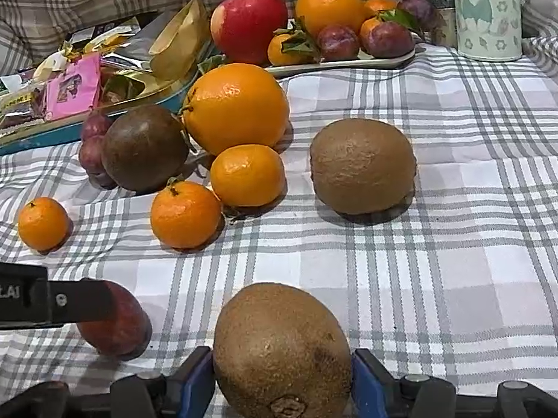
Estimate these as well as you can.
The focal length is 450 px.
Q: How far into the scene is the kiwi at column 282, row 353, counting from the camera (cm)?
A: 12.7 cm
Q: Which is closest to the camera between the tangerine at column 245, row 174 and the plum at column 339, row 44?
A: the tangerine
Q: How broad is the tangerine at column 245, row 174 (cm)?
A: 4.5 cm
